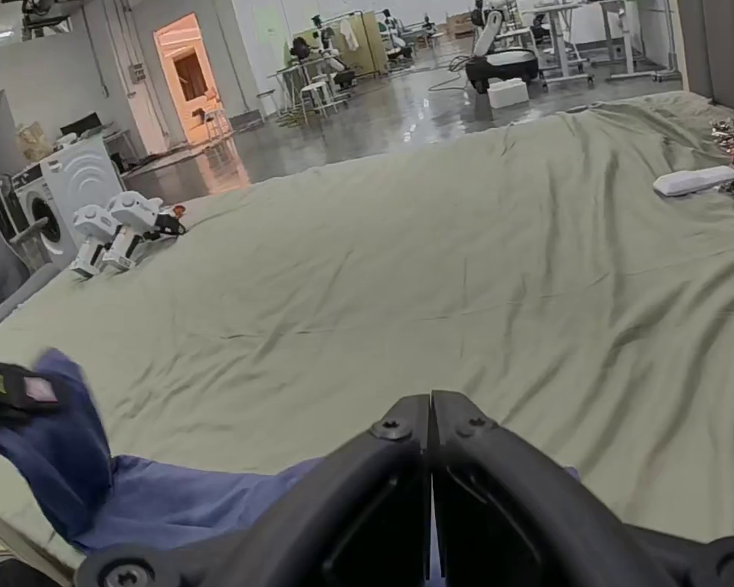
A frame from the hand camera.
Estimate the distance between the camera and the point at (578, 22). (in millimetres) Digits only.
3792
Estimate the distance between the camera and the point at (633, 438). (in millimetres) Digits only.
294
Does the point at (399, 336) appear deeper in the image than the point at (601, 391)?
yes
